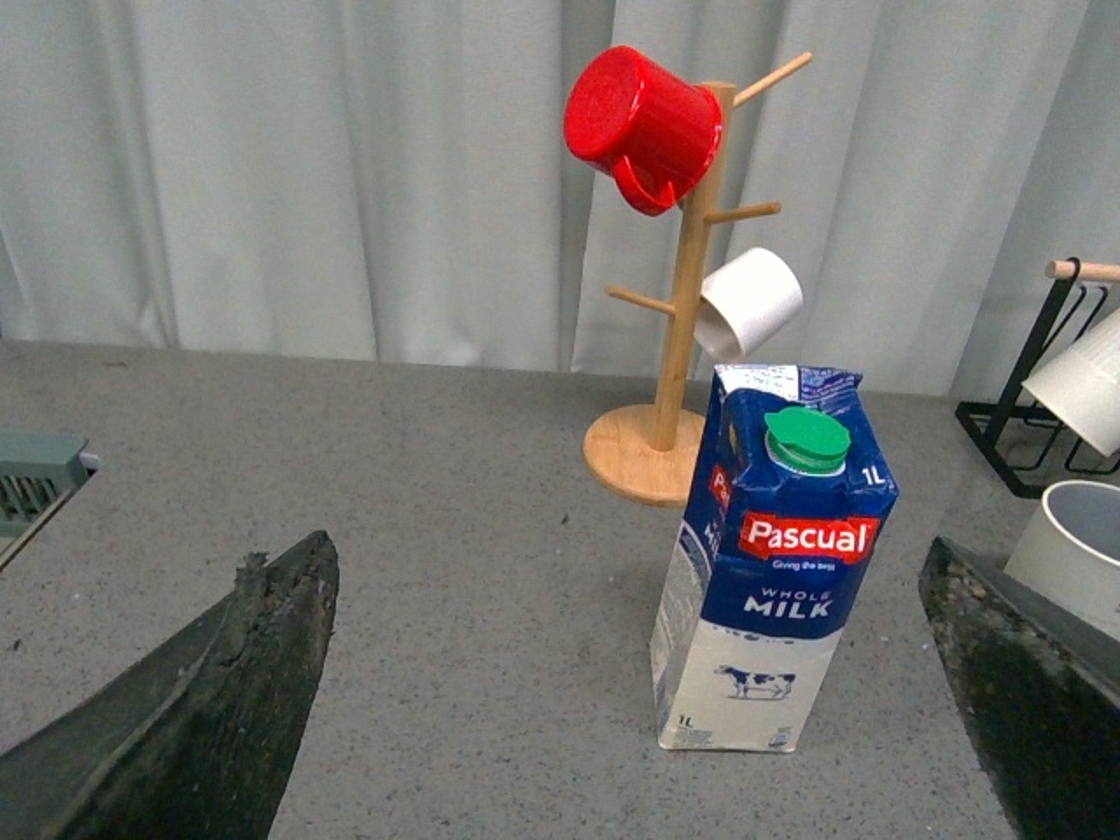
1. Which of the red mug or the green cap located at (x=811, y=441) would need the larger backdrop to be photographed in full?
the red mug
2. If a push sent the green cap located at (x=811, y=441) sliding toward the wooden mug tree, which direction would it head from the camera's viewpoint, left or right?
left
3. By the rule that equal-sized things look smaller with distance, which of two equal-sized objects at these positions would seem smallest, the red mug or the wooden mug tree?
the wooden mug tree
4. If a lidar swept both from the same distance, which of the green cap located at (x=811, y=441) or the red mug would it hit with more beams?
the red mug
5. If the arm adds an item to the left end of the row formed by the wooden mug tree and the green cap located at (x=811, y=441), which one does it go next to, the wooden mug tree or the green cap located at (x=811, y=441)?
the wooden mug tree
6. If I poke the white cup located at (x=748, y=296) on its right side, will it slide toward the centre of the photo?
yes
